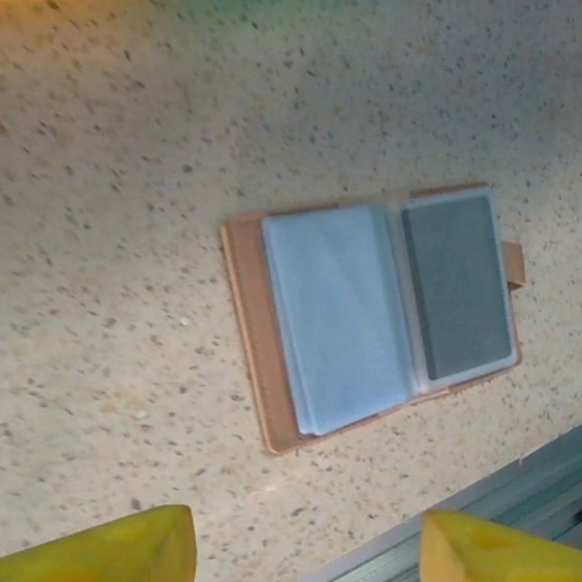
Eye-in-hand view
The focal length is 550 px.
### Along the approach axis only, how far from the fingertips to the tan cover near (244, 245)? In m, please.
0.158 m

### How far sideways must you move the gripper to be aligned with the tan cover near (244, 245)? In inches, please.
Left 1.1 in

